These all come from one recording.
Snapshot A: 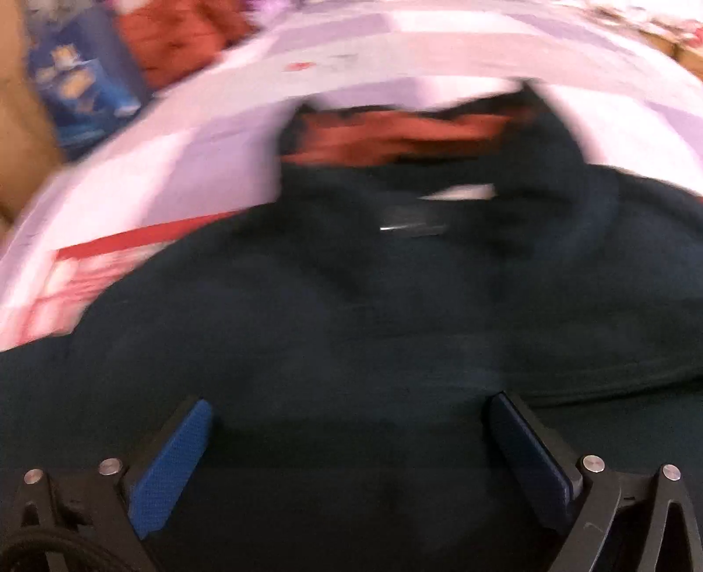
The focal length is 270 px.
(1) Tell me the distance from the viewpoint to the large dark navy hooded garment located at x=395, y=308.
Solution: 11.5 cm
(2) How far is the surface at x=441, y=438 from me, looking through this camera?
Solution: 8.9 cm
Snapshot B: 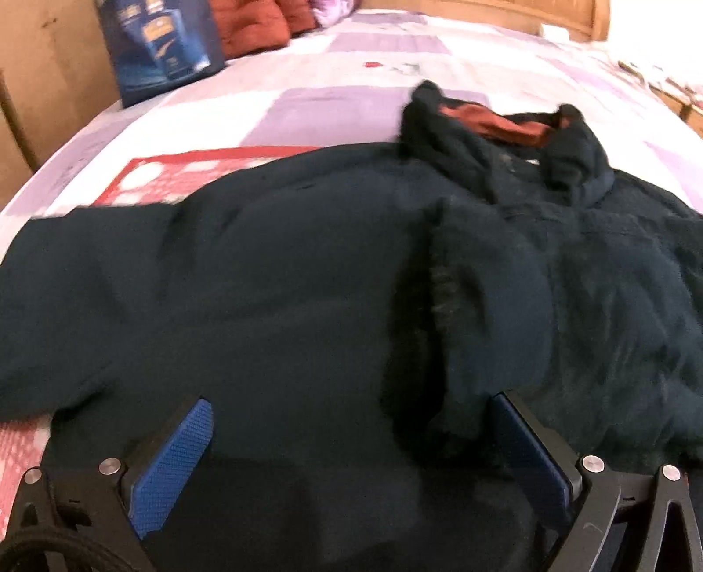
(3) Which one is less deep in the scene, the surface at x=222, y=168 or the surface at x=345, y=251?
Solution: the surface at x=345, y=251
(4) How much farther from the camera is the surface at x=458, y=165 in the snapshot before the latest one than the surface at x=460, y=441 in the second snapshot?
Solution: 6.3 cm
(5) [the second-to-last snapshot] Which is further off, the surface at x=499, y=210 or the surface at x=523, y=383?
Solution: the surface at x=499, y=210
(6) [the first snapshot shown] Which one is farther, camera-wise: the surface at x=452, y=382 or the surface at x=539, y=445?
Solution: the surface at x=452, y=382
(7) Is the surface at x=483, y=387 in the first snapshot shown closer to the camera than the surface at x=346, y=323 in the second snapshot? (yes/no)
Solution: yes
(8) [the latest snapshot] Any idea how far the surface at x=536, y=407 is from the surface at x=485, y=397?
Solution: 2.8 cm
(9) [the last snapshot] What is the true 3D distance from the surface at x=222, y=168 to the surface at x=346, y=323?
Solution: 21.7 cm
